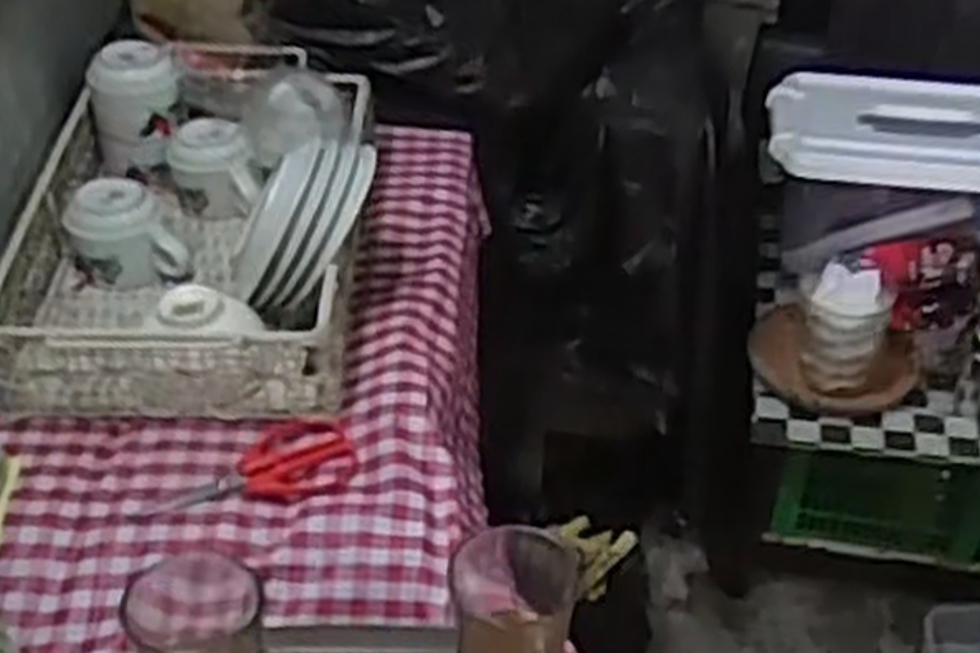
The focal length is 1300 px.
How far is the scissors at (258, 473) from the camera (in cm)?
92.6
